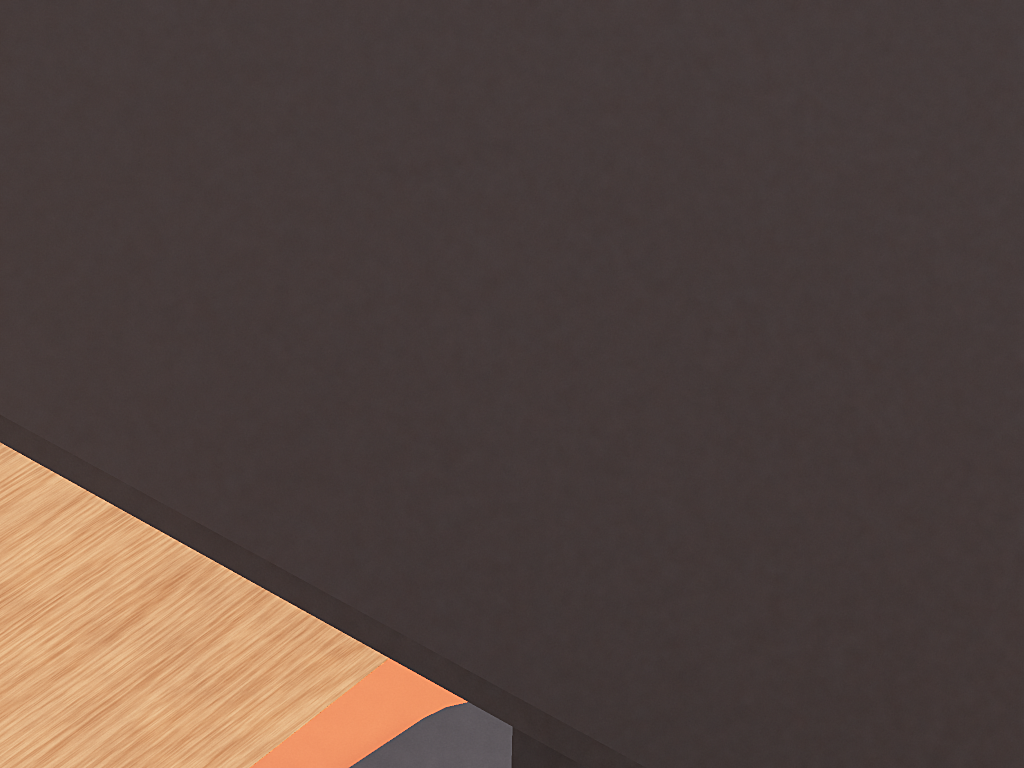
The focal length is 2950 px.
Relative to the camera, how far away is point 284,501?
81.5 cm

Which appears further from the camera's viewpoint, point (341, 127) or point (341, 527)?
point (341, 527)

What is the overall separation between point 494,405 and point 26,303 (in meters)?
0.186

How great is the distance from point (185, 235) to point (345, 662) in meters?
1.304

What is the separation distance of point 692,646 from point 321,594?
0.137m

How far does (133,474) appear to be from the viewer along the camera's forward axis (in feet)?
2.820

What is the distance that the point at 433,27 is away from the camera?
2.305 feet

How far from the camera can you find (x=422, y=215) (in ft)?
2.398

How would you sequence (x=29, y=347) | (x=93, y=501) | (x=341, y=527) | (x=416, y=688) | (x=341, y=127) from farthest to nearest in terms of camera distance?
(x=93, y=501) → (x=416, y=688) → (x=29, y=347) → (x=341, y=527) → (x=341, y=127)

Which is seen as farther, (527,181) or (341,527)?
(341,527)

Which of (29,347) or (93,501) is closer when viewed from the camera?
(29,347)

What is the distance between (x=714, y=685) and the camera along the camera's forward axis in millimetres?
725

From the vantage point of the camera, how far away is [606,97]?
0.673 metres

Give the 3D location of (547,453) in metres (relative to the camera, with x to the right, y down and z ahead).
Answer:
(0.009, 0.017, 0.734)

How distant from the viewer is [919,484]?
0.654 meters

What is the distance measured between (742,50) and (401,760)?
32.9 cm

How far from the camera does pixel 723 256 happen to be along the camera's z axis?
0.668 meters

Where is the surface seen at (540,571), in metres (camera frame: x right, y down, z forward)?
(0.007, 0.048, 0.753)

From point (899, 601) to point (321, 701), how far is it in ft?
4.585

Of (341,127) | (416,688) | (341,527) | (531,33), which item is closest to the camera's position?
(531,33)

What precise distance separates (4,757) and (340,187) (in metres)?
1.305

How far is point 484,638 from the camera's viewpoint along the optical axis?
779mm

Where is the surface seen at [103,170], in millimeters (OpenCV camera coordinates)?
(-113, -59, 812)
